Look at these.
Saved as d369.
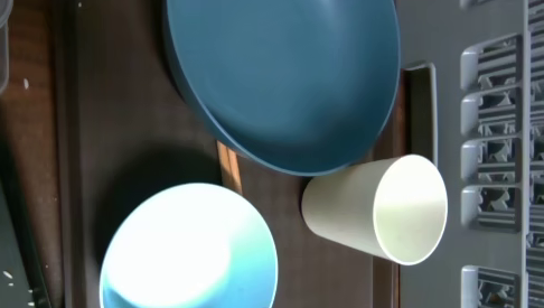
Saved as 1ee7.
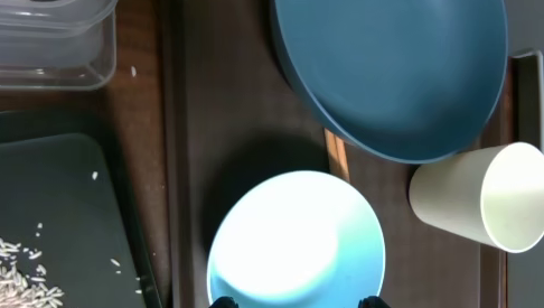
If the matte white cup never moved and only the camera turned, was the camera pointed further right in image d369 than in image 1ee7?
yes
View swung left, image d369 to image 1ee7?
yes
